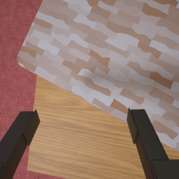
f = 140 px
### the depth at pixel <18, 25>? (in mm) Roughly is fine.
Pixel <18, 25> sits about 921 mm away.

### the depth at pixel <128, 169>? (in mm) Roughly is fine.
Pixel <128, 169> sits about 170 mm away.

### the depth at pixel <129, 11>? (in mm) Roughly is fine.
Pixel <129, 11> sits about 167 mm away.

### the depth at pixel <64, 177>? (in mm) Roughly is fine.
Pixel <64, 177> sits about 183 mm away.

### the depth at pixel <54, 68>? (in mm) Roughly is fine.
Pixel <54, 68> sits about 184 mm away.

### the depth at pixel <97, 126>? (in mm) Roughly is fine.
Pixel <97, 126> sits about 175 mm away.

